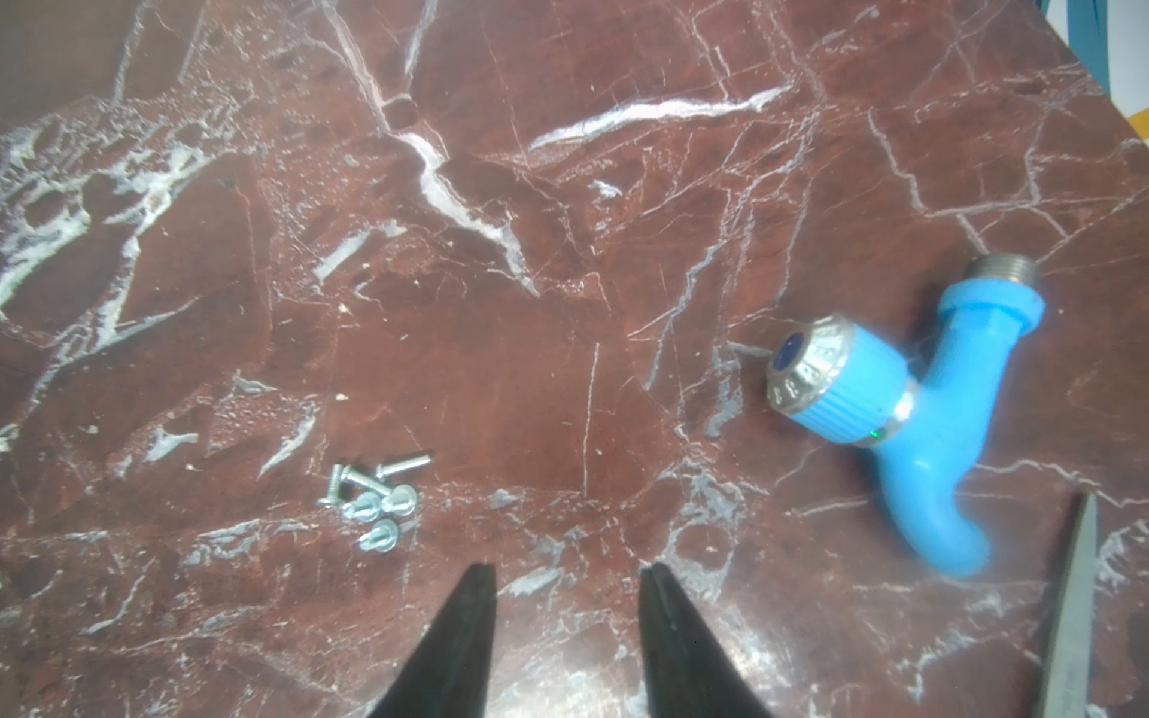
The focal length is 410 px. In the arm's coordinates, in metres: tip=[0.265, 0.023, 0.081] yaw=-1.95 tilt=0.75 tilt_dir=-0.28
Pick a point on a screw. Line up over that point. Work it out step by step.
Screw: pixel (380, 539)
Where the gripper would land: (584, 541)
Gap right in the image ~ -0.083 m
Gap up in the image ~ 0.000 m
Image right, in the arm's axes = (cos(yaw), sin(yaw)) = (cos(-1.95), sin(-1.95)) = (-0.370, -0.929)
Image up, in the arm's axes = (-sin(yaw), cos(yaw)) = (0.929, -0.370)
Move = gap right * image right + gap up * image up = -0.083 * (-0.370, -0.929) + 0.000 * (0.929, -0.370) = (0.031, 0.077) m
Goal = tip + move = (0.265, 0.023) + (0.031, 0.077) = (0.296, 0.100) m
Length of the move = sqrt(0.031**2 + 0.077**2) = 0.083 m
Lined up already (within 0.02 m)? 0.083 >= 0.02, so no
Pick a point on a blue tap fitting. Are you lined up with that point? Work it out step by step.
Blue tap fitting: pixel (844, 385)
Where the gripper would land: (584, 541)
Gap right in the image ~ 0.087 m
Gap up in the image ~ 0.051 m
Image right, in the arm's axes = (cos(yaw), sin(yaw)) = (cos(-1.95), sin(-1.95)) = (-0.370, -0.929)
Image up, in the arm's axes = (-sin(yaw), cos(yaw)) = (0.929, -0.370)
Move = gap right * image right + gap up * image up = 0.087 * (-0.370, -0.929) + 0.051 * (0.929, -0.370) = (0.015, -0.100) m
Goal = tip + move = (0.265, 0.023) + (0.015, -0.100) = (0.280, -0.077) m
Length of the move = sqrt(0.015**2 + (-0.100)**2) = 0.101 m
Lined up (within 0.02 m)? 0.101 >= 0.02, so no
